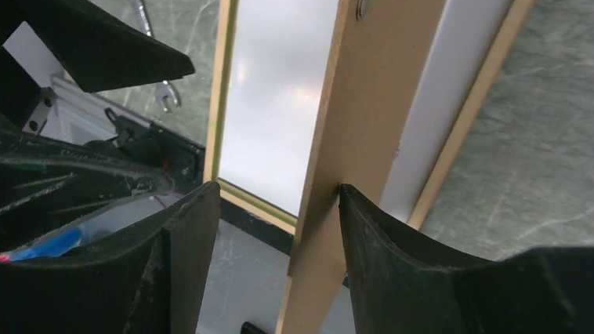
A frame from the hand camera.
[request] Does the end effector need a leftward or rightward shift to align with the brown backing board at pixel column 381, row 44?
[reply] Right
[request] What's the distance to the brown backing board at pixel column 381, row 44 from the camera position, in cm?
[reply] 14.3 cm
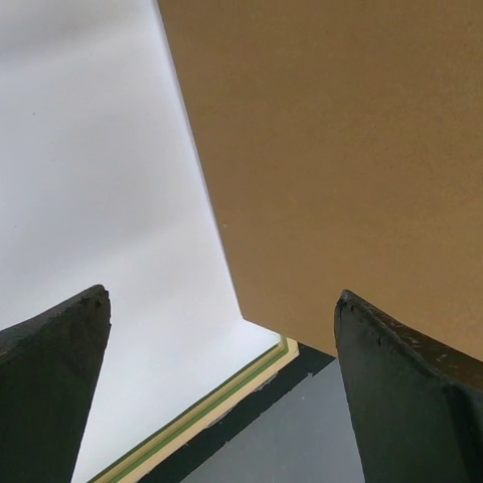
[request] Does the end effector need a leftward or rightward shift to align with the brown backing board at pixel column 392, row 116?
[reply] Right
[request] What's the distance to the brown backing board at pixel column 392, row 116 from the camera position, in cm?
[reply] 23.8 cm
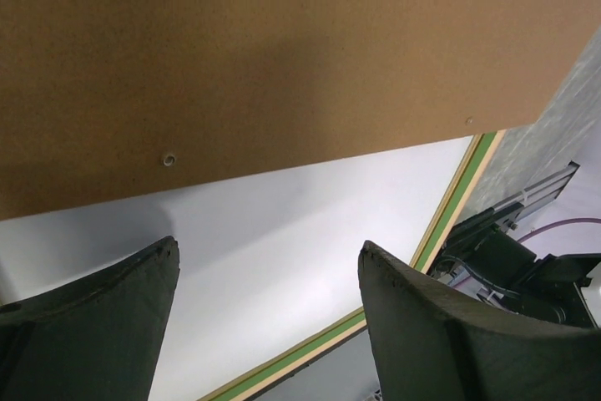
[request] Does the end effector need a leftward or rightward shift to align with the brown backing board at pixel column 83, row 87?
[reply] Left
[request] What's the distance to the brown backing board at pixel column 83, row 87 from the camera position, in cm?
[reply] 9.3 cm
